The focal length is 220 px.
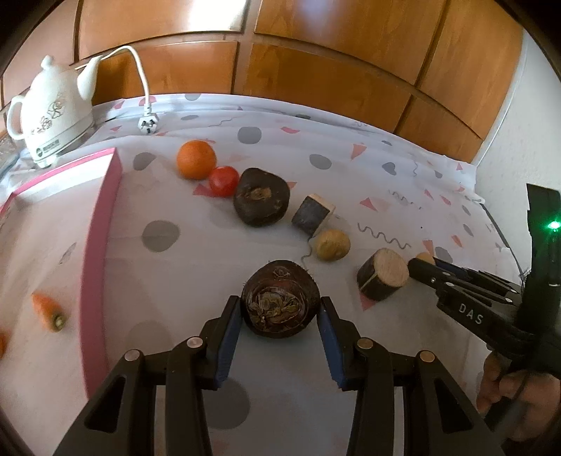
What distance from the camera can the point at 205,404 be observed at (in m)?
0.09

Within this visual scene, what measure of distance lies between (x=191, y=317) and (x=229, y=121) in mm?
300

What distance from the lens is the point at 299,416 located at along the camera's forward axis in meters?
0.09

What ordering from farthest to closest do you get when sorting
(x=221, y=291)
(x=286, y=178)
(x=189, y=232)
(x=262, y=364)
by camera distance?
(x=286, y=178)
(x=189, y=232)
(x=221, y=291)
(x=262, y=364)

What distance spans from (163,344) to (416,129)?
62.4 cm

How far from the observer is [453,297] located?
0.10 meters

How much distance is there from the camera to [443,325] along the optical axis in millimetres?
148

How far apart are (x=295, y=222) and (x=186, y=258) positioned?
0.294ft

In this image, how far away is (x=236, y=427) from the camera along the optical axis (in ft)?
0.26

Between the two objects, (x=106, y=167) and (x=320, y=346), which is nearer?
(x=320, y=346)

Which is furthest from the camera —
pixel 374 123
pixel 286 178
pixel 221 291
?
pixel 374 123

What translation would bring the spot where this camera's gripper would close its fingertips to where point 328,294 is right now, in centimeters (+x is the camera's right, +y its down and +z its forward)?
(3.6, 0.1, 1.7)

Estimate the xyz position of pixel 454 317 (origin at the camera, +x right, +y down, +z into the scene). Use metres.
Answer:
(0.110, 0.046, 0.095)

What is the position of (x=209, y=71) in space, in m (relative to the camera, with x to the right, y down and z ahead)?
(-0.129, -0.321, 0.290)

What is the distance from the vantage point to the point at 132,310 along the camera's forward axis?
0.11 m

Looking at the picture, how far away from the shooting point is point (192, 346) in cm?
7.1

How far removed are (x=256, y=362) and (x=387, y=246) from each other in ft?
0.55

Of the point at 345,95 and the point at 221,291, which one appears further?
the point at 345,95

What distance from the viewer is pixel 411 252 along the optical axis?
0.20m

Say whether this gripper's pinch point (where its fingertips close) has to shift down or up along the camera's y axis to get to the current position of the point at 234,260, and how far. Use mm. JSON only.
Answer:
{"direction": "up", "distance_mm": 23}

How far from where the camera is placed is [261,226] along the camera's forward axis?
171mm

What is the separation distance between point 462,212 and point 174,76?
25.09 inches

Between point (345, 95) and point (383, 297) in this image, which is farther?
point (345, 95)

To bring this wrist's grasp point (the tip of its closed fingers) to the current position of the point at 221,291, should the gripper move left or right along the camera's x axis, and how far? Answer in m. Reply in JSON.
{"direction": "left", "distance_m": 0.036}

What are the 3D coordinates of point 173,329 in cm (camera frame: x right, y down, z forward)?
(-6.1, 5.0, 10.7)

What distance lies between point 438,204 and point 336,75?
0.31 m

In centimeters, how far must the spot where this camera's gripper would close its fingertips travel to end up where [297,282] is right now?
2.8
